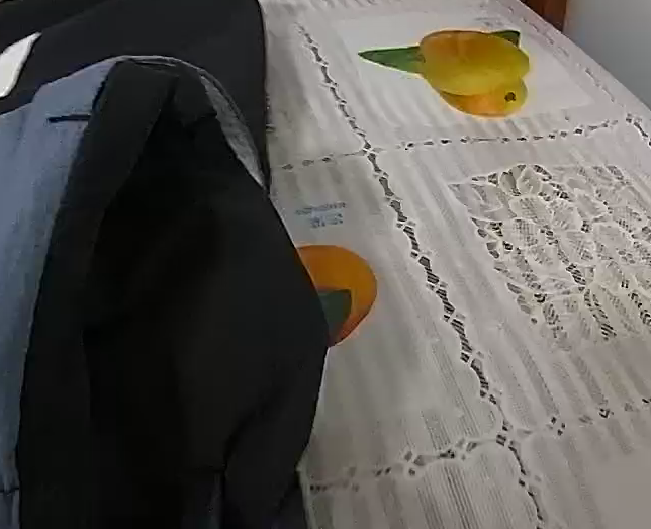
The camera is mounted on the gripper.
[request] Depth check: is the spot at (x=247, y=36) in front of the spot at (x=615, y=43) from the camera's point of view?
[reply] yes
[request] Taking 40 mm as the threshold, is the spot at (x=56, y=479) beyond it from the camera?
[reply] yes
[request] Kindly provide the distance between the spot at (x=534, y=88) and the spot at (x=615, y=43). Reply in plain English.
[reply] A straight line from the spot at (x=534, y=88) to the spot at (x=615, y=43) would be 162 mm long.
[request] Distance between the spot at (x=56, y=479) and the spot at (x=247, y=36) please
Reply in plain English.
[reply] As the crow flies, the spot at (x=56, y=479) to the spot at (x=247, y=36) is 224 mm.
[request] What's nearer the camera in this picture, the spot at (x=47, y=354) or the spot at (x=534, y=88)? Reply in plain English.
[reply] Comparing how far the spot at (x=47, y=354) and the spot at (x=534, y=88) are from the camera, the nearer is the spot at (x=47, y=354).
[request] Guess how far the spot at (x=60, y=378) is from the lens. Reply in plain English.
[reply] Measured from the camera, the spot at (x=60, y=378) is 108 mm away.
